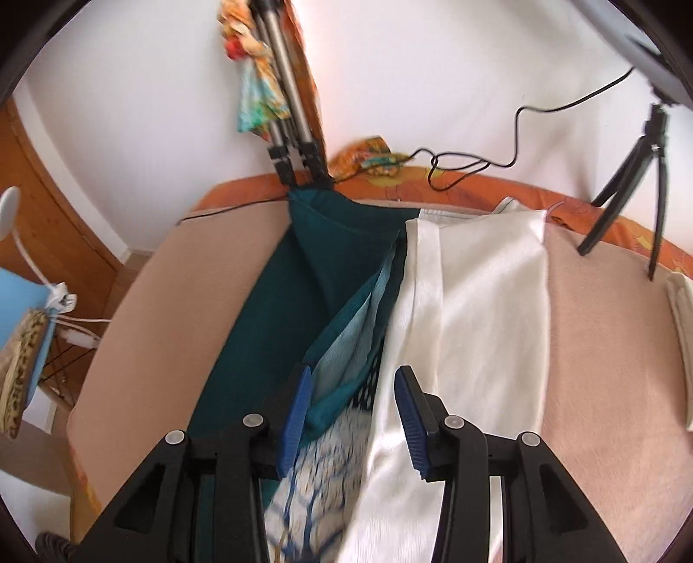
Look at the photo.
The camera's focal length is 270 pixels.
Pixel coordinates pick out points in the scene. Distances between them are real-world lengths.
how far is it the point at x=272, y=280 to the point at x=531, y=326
The real-world distance between the point at x=272, y=280 and the point at x=531, y=326 is approximately 23.3 cm.

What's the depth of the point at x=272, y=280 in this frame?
In camera coordinates, the point at x=272, y=280 has a depth of 24.9 cm.

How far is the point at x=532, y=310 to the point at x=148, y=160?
The point at x=148, y=160 lies at a distance from the point at x=532, y=310 of about 82.6 cm.

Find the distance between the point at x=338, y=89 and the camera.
The depth of the point at x=338, y=89 is 26.5 cm.

